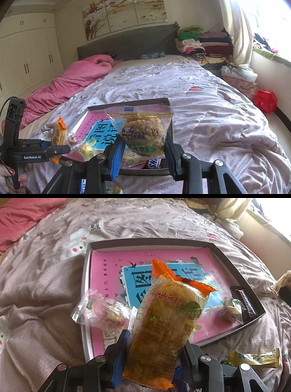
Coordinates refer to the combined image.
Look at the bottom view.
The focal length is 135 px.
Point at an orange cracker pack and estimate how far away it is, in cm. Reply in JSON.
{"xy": [168, 324], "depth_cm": 8.6}
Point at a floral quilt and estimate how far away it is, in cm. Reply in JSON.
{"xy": [49, 324], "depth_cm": 15.1}
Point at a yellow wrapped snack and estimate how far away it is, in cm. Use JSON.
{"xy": [255, 357], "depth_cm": 16.3}
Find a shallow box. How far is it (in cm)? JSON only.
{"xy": [225, 264], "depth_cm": 28.8}
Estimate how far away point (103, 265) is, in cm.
22.9
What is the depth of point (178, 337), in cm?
8.7
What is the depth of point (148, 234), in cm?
35.6
